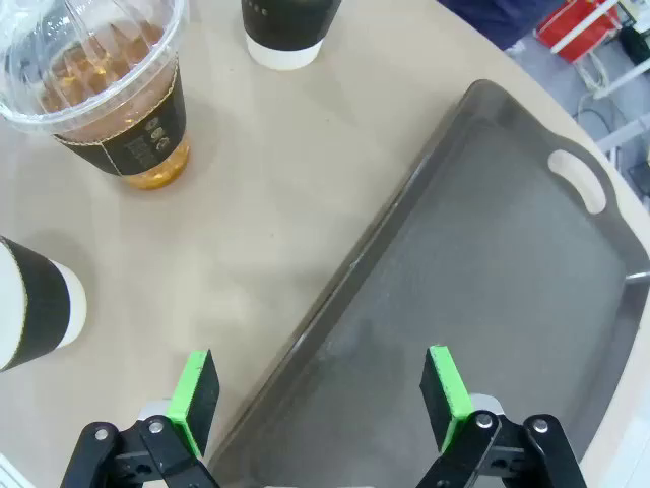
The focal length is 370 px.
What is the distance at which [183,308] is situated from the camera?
0.769ft

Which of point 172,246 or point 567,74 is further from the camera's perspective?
point 567,74

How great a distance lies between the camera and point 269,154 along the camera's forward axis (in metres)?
0.26

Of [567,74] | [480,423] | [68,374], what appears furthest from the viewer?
[567,74]

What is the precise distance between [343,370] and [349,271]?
0.07m

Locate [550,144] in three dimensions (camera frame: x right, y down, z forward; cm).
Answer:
(20.5, -9.9, 28.2)

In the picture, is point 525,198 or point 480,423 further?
point 525,198

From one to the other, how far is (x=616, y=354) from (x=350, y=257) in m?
0.29

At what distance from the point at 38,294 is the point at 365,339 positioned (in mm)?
208

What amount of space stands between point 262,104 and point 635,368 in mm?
475

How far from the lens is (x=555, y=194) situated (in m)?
0.30

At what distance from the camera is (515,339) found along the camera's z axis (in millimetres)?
271

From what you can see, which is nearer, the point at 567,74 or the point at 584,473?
the point at 584,473

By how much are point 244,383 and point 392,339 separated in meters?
0.11

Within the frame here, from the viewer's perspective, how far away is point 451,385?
0.356ft

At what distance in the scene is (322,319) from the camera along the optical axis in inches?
9.62

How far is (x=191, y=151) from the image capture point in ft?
0.81

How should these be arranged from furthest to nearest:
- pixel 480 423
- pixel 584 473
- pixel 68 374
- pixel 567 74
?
1. pixel 567 74
2. pixel 584 473
3. pixel 68 374
4. pixel 480 423

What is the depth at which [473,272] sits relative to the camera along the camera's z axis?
0.890 feet

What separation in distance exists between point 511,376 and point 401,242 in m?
0.15

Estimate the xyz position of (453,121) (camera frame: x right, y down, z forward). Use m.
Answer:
(0.097, -0.100, 0.256)

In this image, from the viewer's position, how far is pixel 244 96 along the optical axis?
0.853ft

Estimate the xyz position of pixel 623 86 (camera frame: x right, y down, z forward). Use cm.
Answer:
(202.2, -113.4, 171.3)
